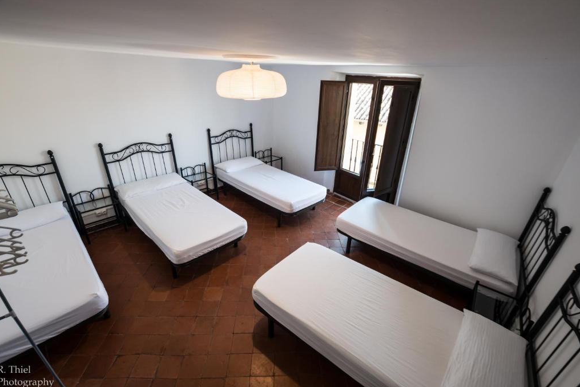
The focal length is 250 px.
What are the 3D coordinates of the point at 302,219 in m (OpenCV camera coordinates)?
(0.22, 0.45, 4.37)

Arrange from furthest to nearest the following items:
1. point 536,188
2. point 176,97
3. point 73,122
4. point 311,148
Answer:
1. point 311,148
2. point 176,97
3. point 73,122
4. point 536,188

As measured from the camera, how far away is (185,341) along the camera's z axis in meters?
2.40

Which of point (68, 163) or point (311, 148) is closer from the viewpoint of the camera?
point (68, 163)

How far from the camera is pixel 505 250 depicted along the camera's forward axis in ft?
8.71

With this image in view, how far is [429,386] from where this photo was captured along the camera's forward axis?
1.63 meters

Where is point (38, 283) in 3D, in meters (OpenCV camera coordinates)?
(-2.30, 0.82, 2.30)

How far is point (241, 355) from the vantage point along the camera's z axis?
2.30 metres

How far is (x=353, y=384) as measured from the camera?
2.12 m

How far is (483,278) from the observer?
2487 millimetres

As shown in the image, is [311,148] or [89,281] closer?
[89,281]

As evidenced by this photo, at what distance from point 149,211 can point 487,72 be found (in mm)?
4419

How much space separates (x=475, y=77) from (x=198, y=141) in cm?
420

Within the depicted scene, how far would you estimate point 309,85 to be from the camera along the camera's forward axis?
473 cm

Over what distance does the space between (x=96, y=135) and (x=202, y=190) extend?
1900mm

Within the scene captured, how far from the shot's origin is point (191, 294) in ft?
9.49

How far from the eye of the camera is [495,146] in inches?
113

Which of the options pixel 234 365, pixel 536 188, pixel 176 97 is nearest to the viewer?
pixel 234 365

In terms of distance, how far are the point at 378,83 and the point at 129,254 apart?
410 centimetres

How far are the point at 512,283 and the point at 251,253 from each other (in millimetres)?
2872

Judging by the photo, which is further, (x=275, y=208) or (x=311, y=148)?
(x=311, y=148)

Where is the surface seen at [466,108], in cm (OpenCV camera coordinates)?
(208, -101, 297)

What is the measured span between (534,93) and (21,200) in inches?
237
